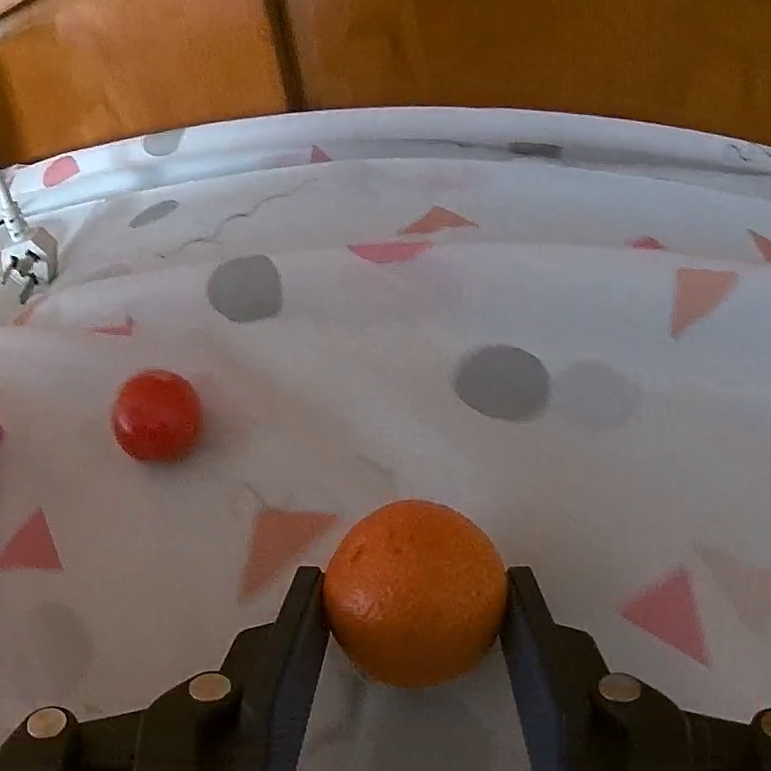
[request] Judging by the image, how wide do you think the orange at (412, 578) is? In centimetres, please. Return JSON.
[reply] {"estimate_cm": 3.6}
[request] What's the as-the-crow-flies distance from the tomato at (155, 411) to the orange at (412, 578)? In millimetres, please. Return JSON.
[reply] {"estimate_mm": 97}
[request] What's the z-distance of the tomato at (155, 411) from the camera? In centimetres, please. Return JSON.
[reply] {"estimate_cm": 15.1}
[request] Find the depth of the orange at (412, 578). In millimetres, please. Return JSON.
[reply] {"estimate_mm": 98}
